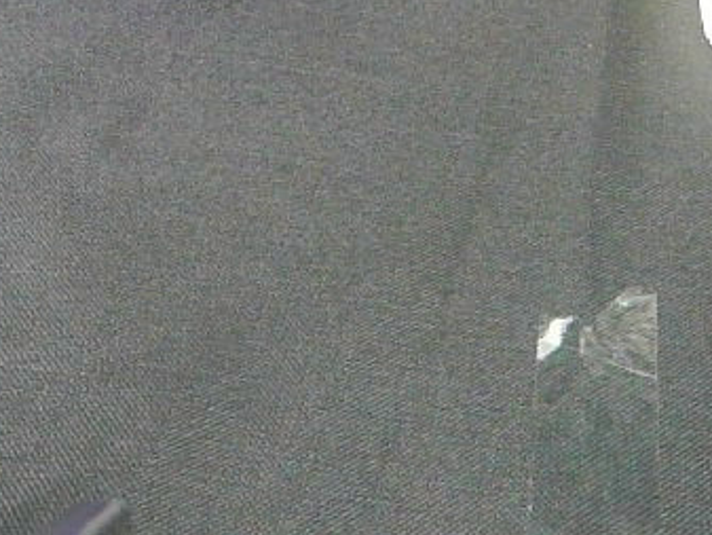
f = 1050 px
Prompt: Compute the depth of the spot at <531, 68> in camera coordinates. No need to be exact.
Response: Approximately 46 cm.

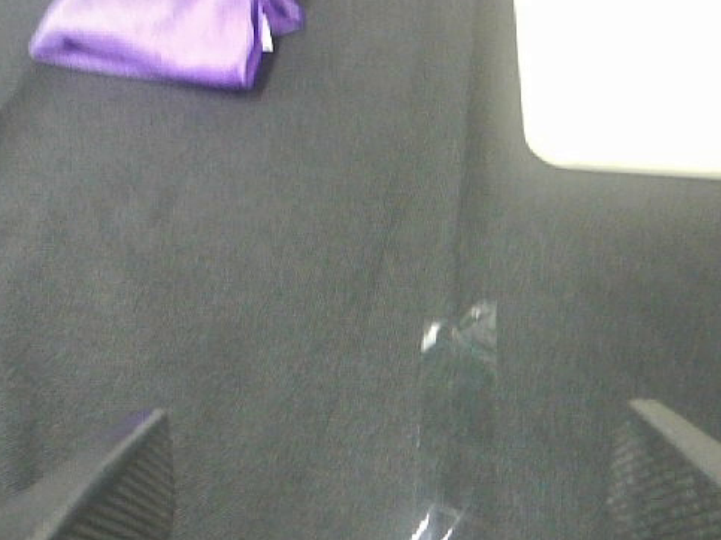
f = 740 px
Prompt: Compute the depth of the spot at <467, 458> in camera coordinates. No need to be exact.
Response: Approximately 40 cm.

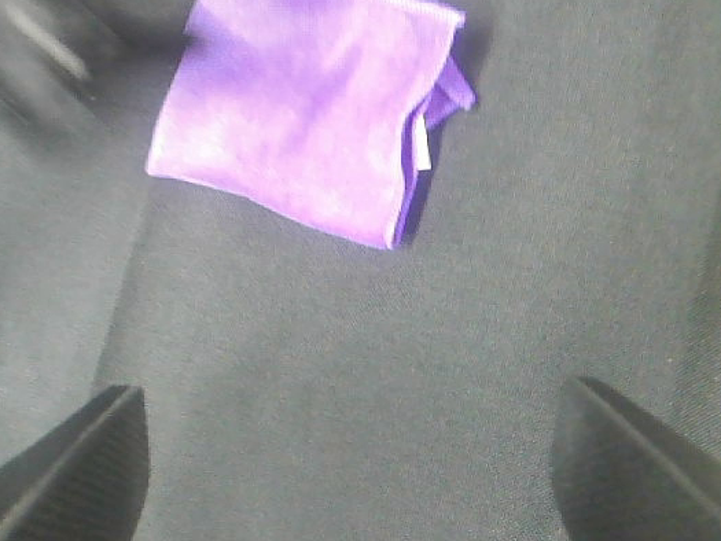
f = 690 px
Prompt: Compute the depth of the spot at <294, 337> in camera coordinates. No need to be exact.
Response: Approximately 43 cm.

